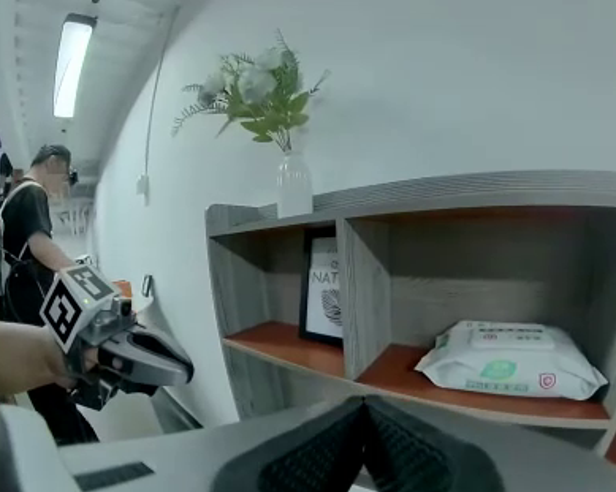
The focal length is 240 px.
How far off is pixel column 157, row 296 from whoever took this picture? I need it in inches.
Roughly 47.6 in.

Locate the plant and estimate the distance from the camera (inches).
column 257, row 90, 14.2 in

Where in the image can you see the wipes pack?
column 510, row 363

